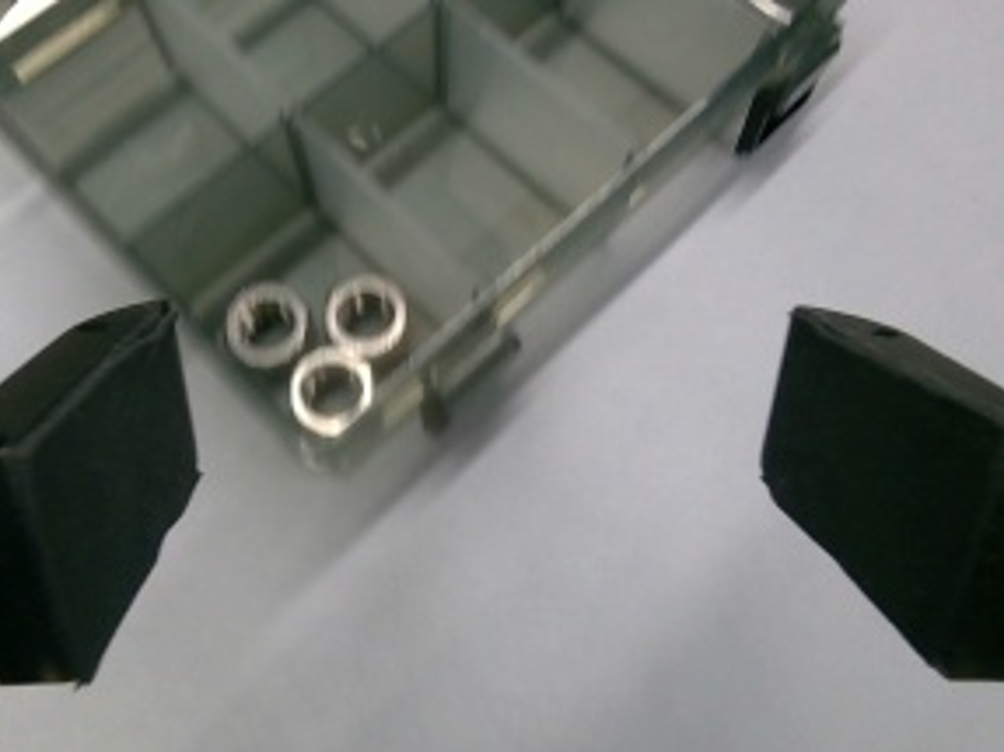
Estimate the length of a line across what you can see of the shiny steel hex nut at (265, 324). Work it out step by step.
Real size ≈ 2.1 cm
Edges: (265, 285), (265, 369)
Apparent size = 369 − 285 = 84 px
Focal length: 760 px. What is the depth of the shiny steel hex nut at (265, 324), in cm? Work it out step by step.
Depth = focal length × real size ÷ apparent size = 760 × 2.1 ÷ 84 = 19.0 cm
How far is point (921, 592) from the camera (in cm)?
7.7
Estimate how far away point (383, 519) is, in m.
0.187
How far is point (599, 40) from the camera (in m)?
0.223
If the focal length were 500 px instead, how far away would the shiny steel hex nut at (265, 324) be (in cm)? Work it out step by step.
Depth = focal length × real size ÷ apparent size = 500 × 2.1 ÷ 84 = 12.5 cm
